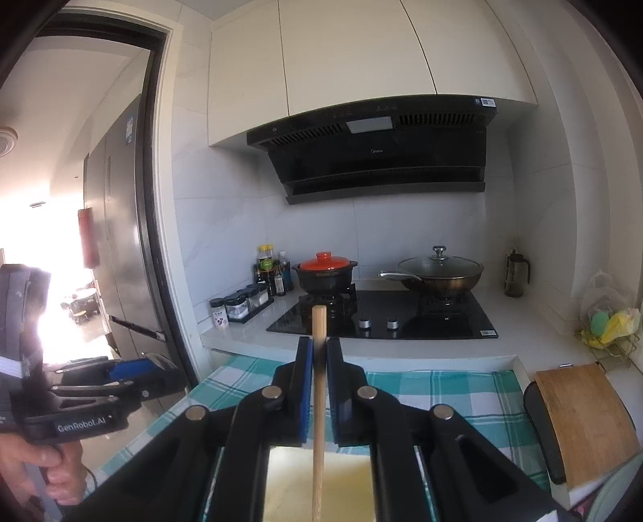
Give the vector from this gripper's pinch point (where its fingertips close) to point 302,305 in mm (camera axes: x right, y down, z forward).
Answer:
(-59, 67, 800)

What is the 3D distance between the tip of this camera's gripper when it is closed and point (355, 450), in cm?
39.0

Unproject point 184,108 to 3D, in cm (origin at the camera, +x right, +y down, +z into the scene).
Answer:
(-51.4, -65.4, 68.1)

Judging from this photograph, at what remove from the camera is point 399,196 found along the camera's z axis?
3.315 ft

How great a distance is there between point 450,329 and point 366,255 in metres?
0.566

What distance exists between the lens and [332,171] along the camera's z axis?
94.6 centimetres

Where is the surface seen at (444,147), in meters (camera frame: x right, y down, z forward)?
(0.475, -0.488, 0.740)

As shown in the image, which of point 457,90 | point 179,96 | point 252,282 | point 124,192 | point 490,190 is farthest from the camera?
point 252,282

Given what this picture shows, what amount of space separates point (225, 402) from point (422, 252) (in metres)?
0.967

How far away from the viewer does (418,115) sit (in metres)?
0.625

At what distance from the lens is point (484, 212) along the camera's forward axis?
0.881 meters

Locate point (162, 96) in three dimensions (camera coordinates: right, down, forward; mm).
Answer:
(-553, -646, 568)

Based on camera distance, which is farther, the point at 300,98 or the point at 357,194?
the point at 357,194

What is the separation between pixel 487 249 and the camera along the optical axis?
91.2 cm

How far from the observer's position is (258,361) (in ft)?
2.387

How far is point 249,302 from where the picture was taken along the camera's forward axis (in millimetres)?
978

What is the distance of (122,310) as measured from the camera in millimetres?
1004

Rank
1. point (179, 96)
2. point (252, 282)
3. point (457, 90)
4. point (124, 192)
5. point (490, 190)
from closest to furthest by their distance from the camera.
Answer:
1. point (457, 90)
2. point (179, 96)
3. point (124, 192)
4. point (490, 190)
5. point (252, 282)

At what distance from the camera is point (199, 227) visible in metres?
0.842

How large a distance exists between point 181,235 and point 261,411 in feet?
2.790

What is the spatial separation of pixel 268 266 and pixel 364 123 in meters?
0.762

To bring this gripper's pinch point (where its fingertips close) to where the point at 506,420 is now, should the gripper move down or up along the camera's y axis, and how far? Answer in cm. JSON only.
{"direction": "down", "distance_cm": 26.4}

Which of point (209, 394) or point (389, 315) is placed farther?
point (389, 315)

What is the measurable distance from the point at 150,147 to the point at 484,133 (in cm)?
118.9

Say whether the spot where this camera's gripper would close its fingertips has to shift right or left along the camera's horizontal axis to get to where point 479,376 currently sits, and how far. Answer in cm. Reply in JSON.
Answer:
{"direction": "right", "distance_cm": 41.2}

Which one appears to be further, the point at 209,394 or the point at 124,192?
the point at 124,192

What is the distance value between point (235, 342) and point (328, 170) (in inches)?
29.45
